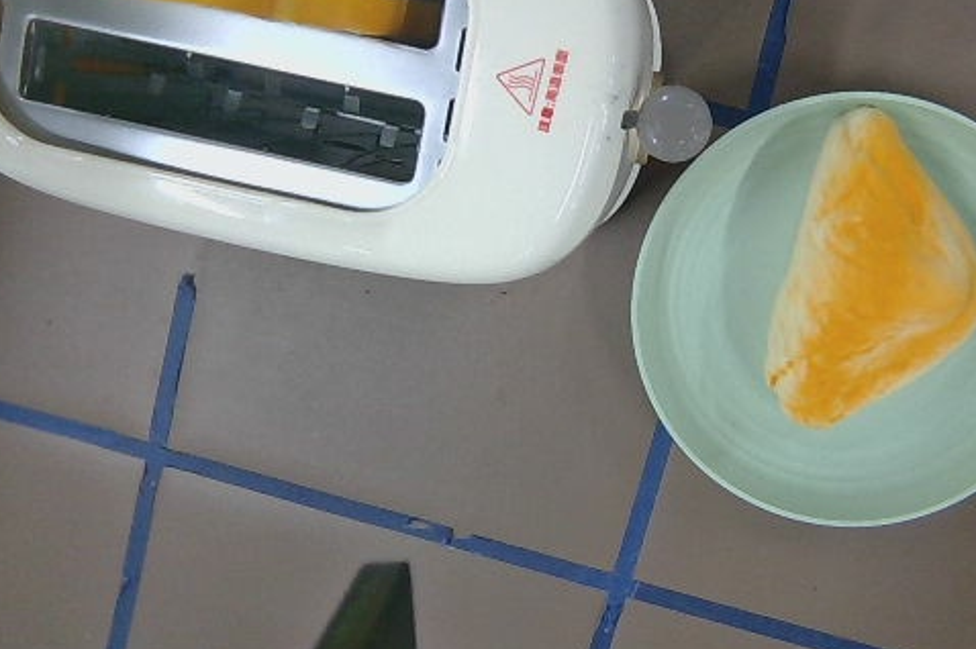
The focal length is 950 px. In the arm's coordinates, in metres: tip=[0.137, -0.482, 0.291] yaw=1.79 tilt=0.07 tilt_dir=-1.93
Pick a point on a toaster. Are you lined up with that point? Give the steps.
Toaster: pixel (460, 147)
Where the gripper would land: (690, 314)
Gap right in the picture ≈ -0.070 m
Gap up in the picture ≈ 0.076 m
Picture right, in the arm's axes = (cos(yaw), sin(yaw)) = (cos(1.79), sin(1.79)) = (-0.217, 0.976)
Picture up, in the arm's axes = (-sin(yaw), cos(yaw)) = (-0.976, -0.217)
Move = gap right × picture right + gap up × picture up = -0.070 × (-0.217, 0.976) + 0.076 × (-0.976, -0.217) = (-0.059, -0.085) m
Target = tip + move = (0.137, -0.482) + (-0.059, -0.085) = (0.078, -0.567) m
Length of the move = √((-0.059)² + (-0.085)²) = 0.103 m
Lined up (within 0.02 m)? 0.103 ≥ 0.02, so no
